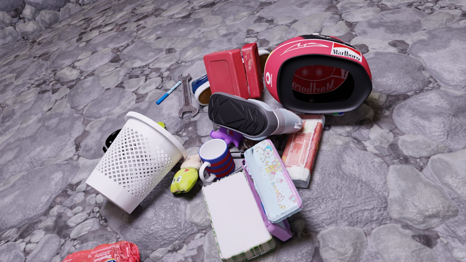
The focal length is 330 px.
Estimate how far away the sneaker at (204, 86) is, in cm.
113.0
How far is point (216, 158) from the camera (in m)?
0.802
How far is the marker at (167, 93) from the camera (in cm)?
123.0
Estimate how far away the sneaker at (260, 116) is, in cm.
87.8
